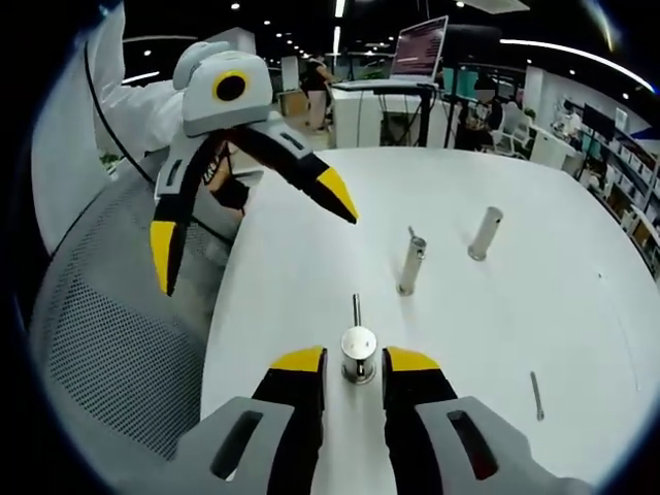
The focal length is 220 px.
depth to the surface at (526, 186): 381 mm
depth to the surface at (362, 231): 271 mm
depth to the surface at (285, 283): 220 mm
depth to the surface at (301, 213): 304 mm
